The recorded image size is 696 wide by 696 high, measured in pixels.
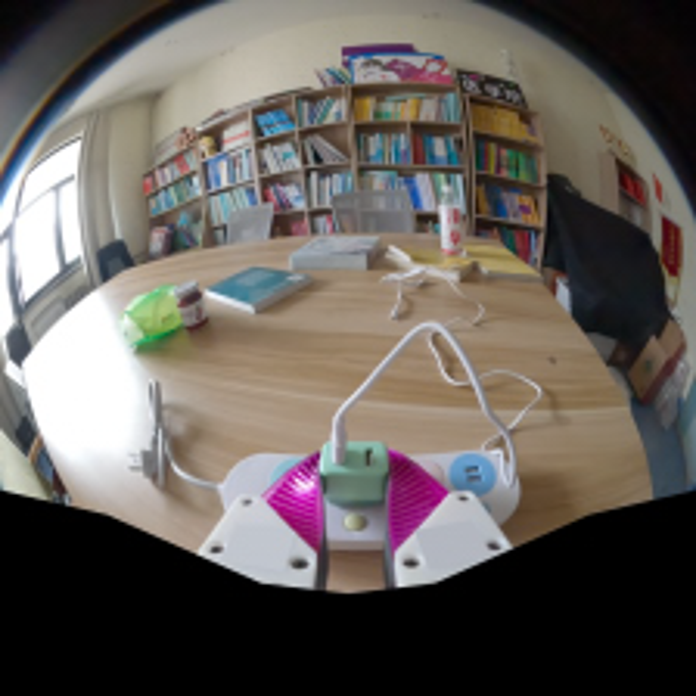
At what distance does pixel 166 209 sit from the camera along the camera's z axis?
228.5 cm

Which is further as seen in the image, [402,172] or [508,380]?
[402,172]

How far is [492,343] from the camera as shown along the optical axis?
371 mm

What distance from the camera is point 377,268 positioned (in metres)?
0.661

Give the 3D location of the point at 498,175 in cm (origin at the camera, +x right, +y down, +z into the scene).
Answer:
(106.5, -121.9, 140.3)

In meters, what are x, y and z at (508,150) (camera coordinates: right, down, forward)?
(1.162, -1.434, 1.290)

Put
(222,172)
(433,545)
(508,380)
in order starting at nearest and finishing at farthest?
1. (433,545)
2. (508,380)
3. (222,172)

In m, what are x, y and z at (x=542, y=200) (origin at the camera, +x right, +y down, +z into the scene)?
(1.439, -1.093, 1.381)

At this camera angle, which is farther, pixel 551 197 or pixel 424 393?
pixel 551 197

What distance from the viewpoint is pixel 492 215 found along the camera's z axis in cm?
160.6

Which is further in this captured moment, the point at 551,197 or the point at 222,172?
the point at 222,172

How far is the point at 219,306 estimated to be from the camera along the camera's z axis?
0.570m

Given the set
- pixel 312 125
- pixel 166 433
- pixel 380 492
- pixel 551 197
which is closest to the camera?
pixel 380 492

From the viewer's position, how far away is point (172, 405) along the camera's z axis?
31.2 cm

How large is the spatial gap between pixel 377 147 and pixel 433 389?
76.66 inches

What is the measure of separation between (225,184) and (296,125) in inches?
33.51

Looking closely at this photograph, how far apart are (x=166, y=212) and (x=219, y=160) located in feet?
3.545

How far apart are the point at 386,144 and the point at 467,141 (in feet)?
1.955

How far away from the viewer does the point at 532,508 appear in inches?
6.47

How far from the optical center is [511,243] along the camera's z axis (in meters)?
1.671

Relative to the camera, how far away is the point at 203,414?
0.976ft

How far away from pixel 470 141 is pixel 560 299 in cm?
131.2

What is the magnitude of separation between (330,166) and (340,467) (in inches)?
83.22
